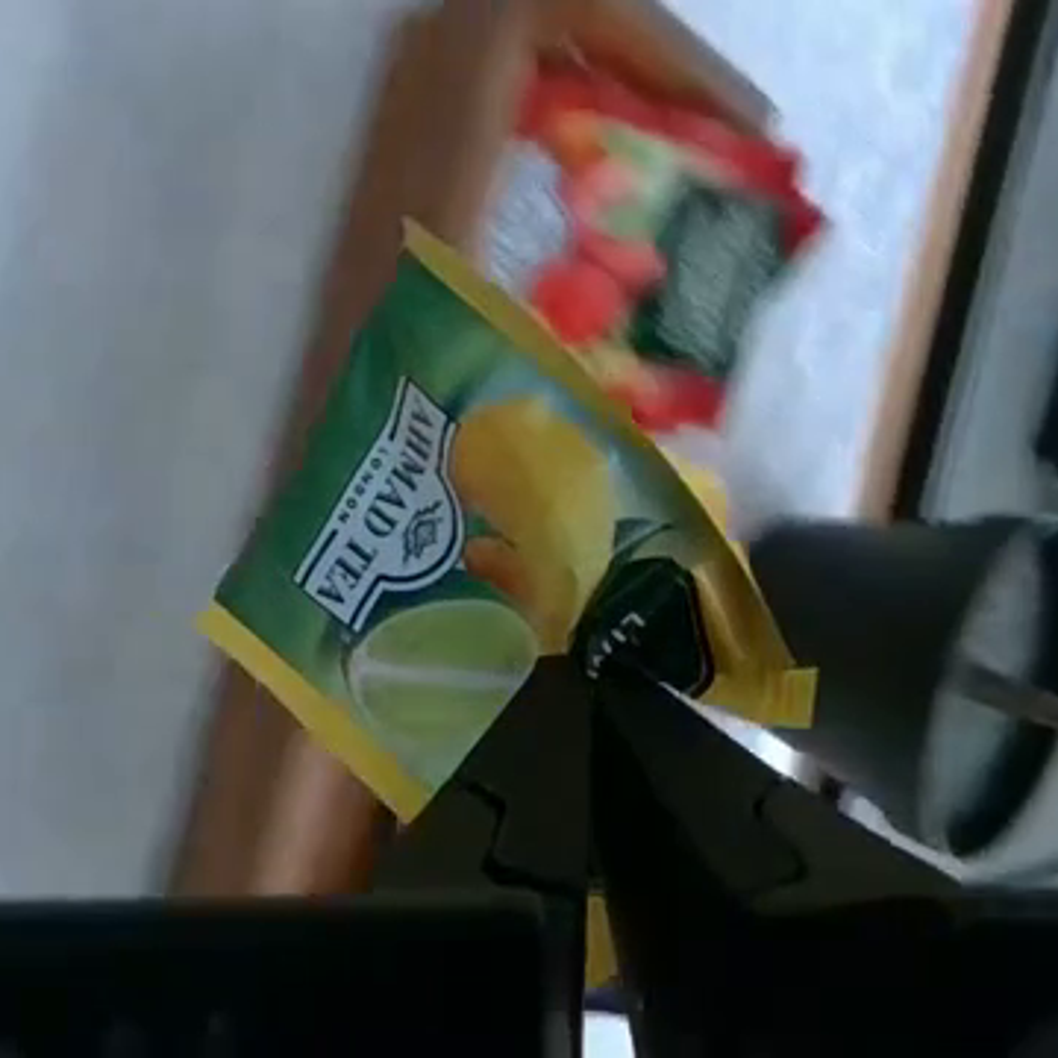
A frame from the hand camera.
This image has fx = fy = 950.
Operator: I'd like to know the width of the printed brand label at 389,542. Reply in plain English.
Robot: The breadth of the printed brand label at 389,542 is about 1.6 centimeters.
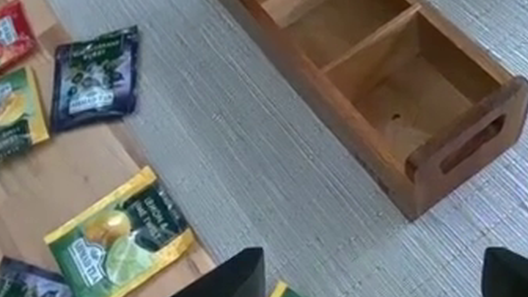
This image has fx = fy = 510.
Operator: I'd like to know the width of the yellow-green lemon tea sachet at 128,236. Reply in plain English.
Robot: The breadth of the yellow-green lemon tea sachet at 128,236 is about 7.4 centimeters.
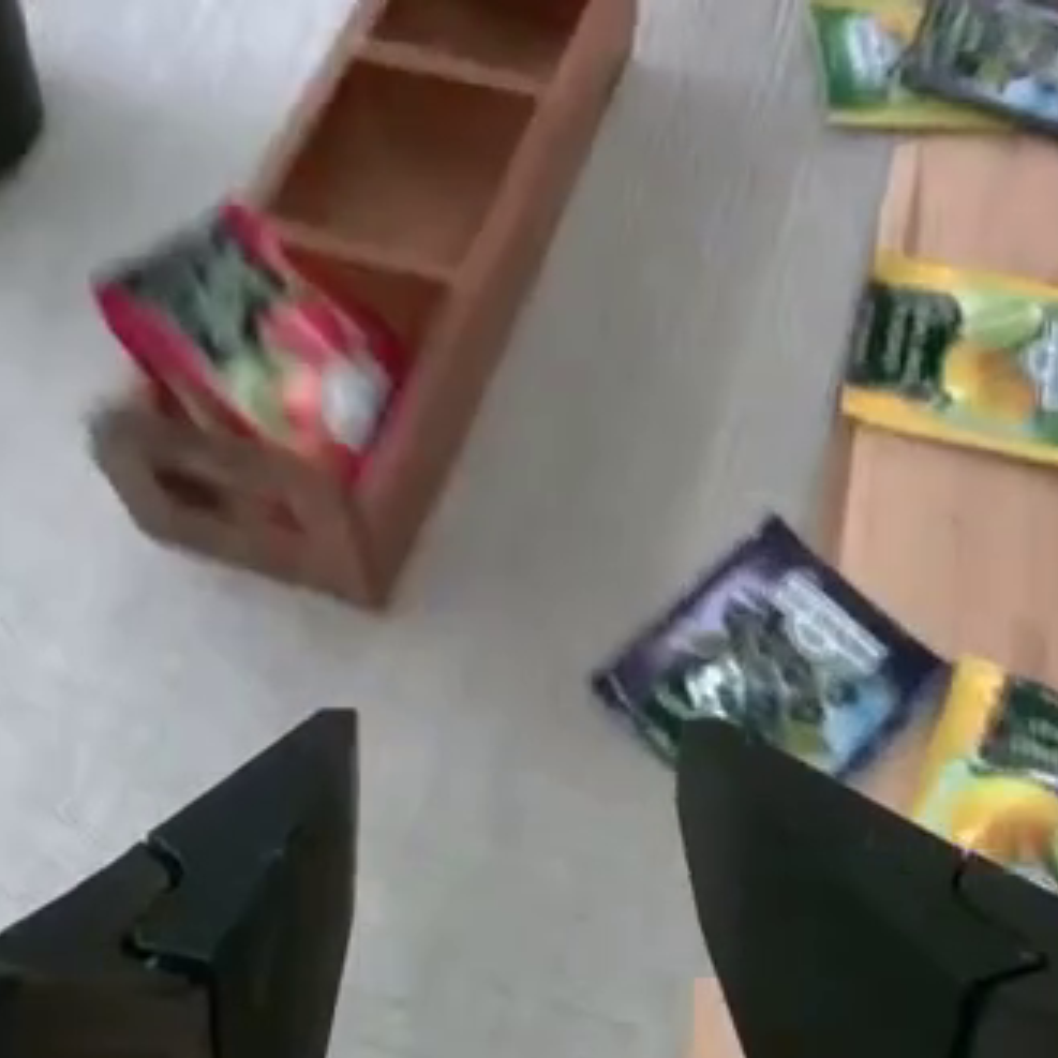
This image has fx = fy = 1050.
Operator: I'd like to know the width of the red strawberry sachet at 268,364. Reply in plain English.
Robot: The breadth of the red strawberry sachet at 268,364 is about 7.5 centimeters.
